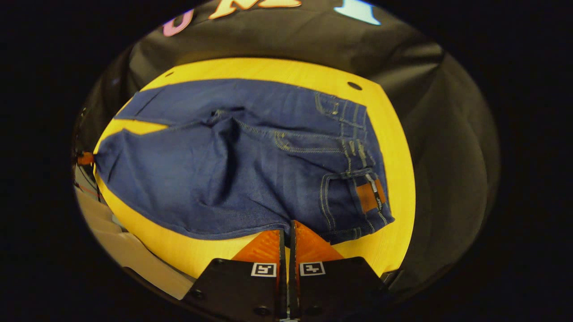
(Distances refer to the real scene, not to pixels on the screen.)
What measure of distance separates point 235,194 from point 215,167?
4.3 centimetres

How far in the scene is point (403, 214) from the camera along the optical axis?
0.174 meters

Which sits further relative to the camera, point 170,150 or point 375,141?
point 375,141

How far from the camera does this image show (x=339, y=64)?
0.396 metres

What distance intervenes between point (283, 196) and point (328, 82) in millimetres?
366

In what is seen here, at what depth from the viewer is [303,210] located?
0.478 feet

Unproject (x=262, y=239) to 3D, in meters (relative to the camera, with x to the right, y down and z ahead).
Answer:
(-0.019, 0.065, 0.096)

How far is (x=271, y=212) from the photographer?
0.460 ft

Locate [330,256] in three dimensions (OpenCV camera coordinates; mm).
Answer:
(27, 65, 70)

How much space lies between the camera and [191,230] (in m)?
0.121

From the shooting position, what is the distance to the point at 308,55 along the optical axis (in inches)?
14.92

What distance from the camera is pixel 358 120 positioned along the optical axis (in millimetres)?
223

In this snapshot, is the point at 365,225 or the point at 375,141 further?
the point at 375,141

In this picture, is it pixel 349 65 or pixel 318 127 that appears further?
pixel 349 65

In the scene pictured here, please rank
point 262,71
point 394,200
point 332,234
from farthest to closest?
1. point 262,71
2. point 394,200
3. point 332,234

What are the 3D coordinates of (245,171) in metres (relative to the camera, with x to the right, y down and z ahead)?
(-0.048, 0.010, 0.162)

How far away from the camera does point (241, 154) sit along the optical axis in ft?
0.567

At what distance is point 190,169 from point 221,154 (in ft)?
0.172

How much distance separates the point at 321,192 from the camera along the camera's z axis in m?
0.157

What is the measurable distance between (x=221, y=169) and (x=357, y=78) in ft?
1.779

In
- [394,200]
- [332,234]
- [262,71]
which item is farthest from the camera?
[262,71]

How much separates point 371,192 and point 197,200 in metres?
0.212

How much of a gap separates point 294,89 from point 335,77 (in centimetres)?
23.4
